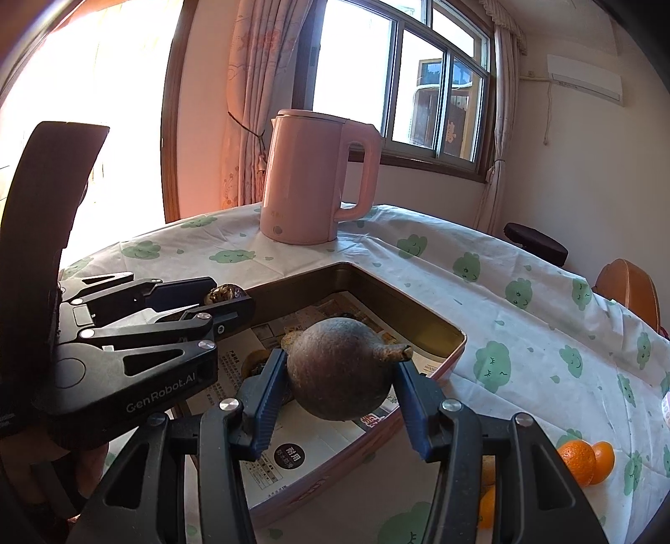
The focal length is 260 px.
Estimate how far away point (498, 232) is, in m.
2.03
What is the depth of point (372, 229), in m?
0.44
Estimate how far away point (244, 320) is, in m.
0.15
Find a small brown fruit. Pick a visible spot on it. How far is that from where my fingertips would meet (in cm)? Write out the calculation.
Where the fingertips would meet: at (339, 359), depth ≈ 12.9 cm
Small brown fruit: at (340, 367), depth ≈ 9.4 cm
Forward = object depth - fingertip depth = 9.4 - 12.9 = -3.5 cm
Right of the fingertips ≈ 0.0 cm
Down from the fingertips ≈ -0.7 cm
Straight-line distance = √(forward² + right² + down²) = √((-3.5)² + 0.0² + (-0.7)²) = 3.6 cm
